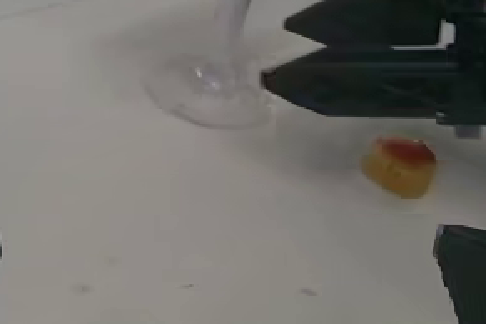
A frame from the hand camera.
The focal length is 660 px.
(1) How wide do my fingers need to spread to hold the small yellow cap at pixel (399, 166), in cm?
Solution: 3.1 centimetres
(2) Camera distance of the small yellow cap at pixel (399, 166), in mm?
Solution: 293 millimetres
